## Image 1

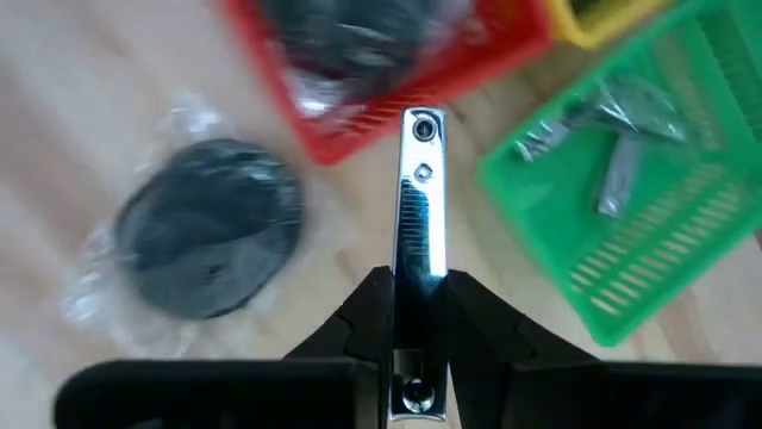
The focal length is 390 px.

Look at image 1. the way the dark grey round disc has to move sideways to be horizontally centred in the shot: right.
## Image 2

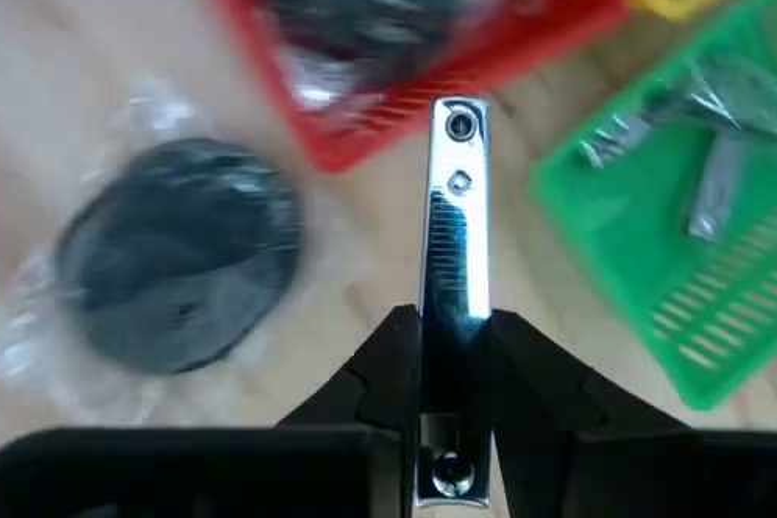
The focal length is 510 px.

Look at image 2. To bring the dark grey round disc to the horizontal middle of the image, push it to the right.
